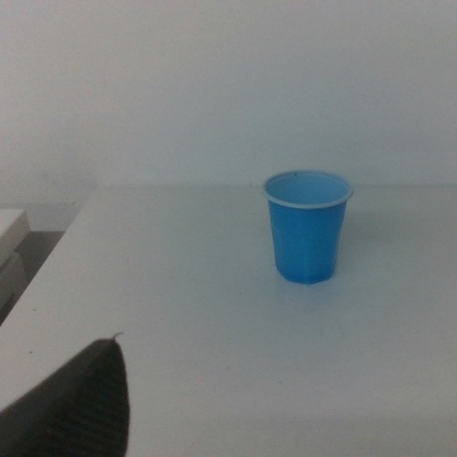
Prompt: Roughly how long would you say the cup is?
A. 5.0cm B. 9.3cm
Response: B.

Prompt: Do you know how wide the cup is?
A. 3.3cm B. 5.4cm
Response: B.

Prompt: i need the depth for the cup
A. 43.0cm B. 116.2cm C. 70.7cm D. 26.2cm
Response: A.

